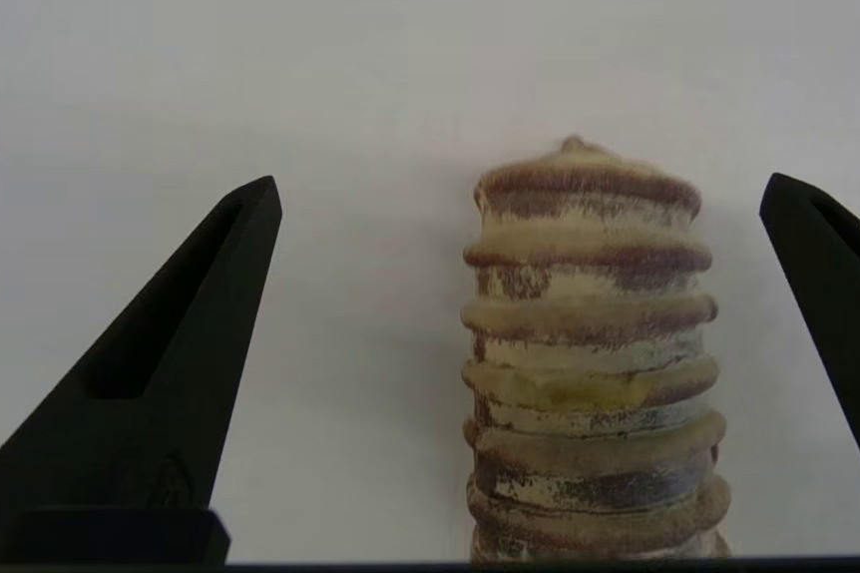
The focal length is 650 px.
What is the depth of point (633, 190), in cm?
15.4
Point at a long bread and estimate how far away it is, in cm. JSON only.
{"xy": [587, 353], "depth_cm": 15.2}
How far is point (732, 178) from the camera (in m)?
0.186
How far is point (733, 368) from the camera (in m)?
0.188
